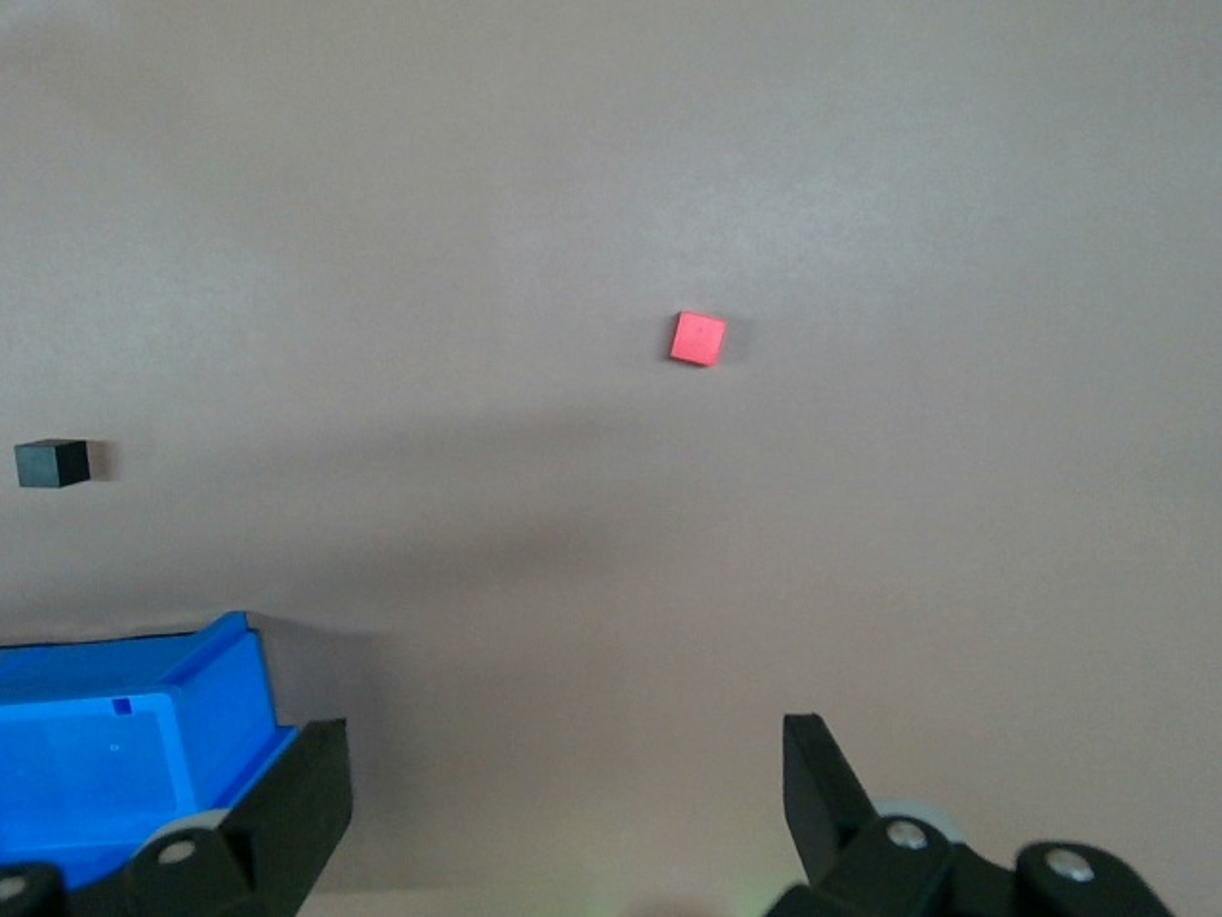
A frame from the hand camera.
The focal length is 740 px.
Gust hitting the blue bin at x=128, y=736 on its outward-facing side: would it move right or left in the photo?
Right
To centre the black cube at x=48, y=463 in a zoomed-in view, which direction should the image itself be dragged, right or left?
Right
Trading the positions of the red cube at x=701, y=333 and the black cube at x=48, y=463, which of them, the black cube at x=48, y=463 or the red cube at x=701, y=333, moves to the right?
The black cube
